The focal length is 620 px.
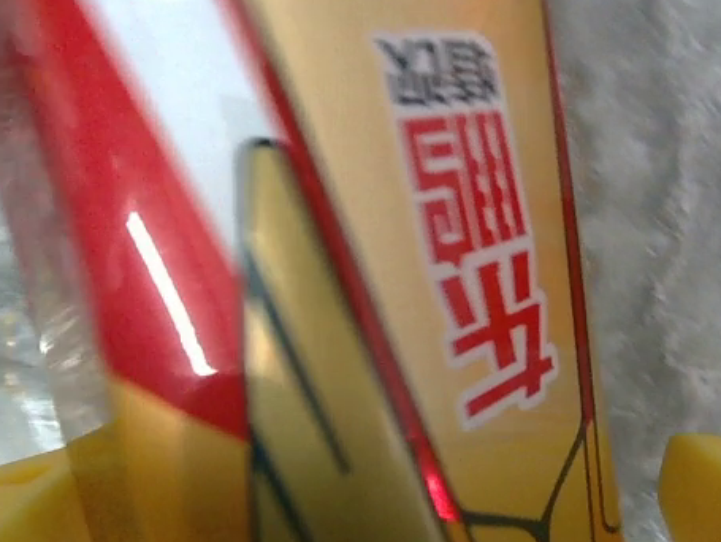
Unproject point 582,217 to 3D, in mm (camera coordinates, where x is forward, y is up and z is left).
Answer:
(115, 10, -42)

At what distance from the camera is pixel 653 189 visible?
0.370 ft

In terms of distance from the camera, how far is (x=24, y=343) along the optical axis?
13.2 cm

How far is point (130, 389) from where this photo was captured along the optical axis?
54 mm

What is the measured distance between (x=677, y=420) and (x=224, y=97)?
105 millimetres

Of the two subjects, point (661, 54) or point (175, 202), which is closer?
point (175, 202)

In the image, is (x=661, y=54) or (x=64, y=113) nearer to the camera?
(x=64, y=113)

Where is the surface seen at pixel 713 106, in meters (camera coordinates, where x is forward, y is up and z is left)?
(0.110, 0.030, -0.066)

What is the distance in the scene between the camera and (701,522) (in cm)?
8.3

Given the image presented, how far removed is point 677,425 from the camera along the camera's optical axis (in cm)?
11.5

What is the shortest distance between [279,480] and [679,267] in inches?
3.56

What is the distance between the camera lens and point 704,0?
109 mm

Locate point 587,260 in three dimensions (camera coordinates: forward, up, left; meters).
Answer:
(0.116, 0.002, -0.043)

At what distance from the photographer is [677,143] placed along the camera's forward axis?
0.11 metres

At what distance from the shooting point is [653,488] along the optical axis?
117 millimetres

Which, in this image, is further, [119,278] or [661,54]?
[661,54]

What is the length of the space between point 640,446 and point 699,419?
1.2cm

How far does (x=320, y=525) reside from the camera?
57mm

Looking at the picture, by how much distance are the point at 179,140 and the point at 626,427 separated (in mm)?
101

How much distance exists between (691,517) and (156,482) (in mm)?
73

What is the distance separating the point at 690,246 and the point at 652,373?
2.5 centimetres
